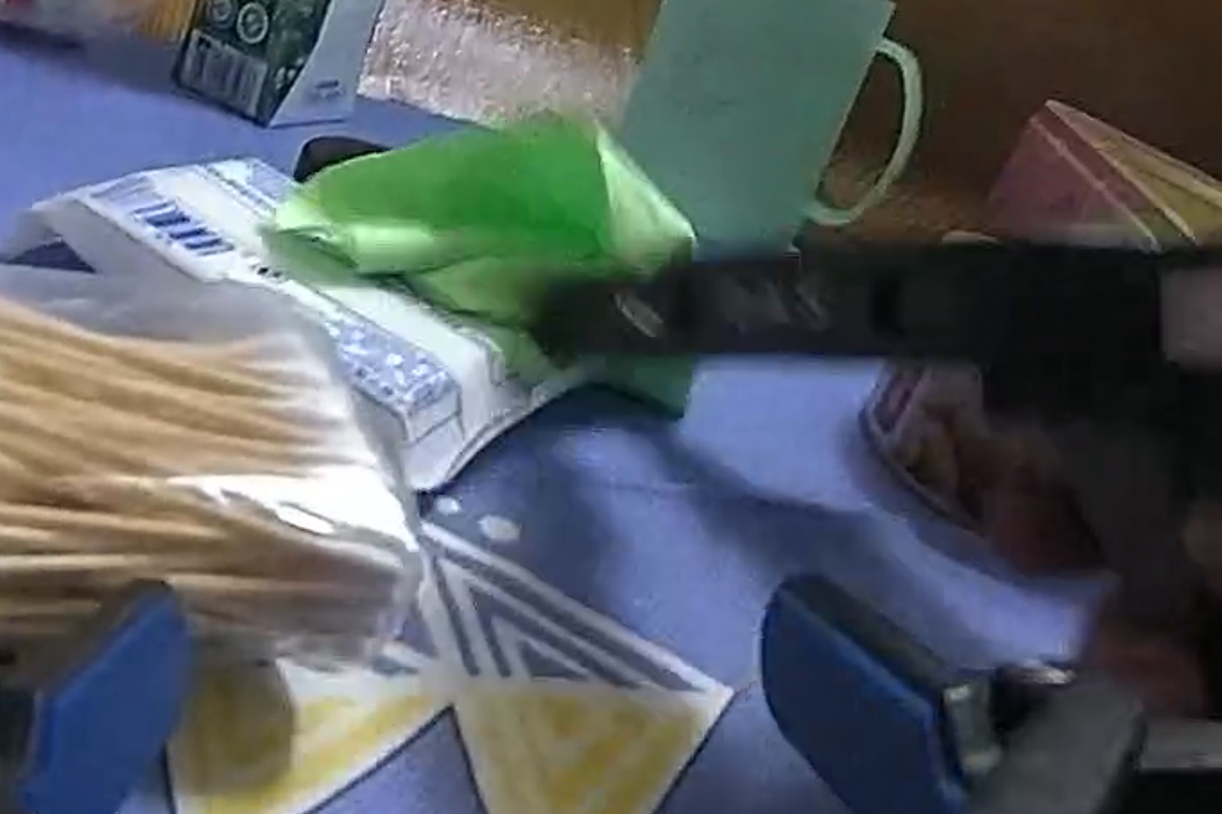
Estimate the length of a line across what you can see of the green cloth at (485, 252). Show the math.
Physical size ≈ 4.3 cm
Edge pixels: (453, 131), (507, 330)
Size in the image = √((507 - 453)² + (330 - 131)²) = 206 px
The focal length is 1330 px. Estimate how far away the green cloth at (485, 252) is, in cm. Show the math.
Depth = focal length × physical size / size in the image = 1330 × 4.3 / 206 = 27.8 cm
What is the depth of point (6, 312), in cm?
17.8
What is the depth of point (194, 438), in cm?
17.2
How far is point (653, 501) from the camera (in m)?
0.27
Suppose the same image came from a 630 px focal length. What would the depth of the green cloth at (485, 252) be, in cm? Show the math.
Depth = focal length × physical size / size in the image = 630 × 4.3 / 206 = 13.2 cm
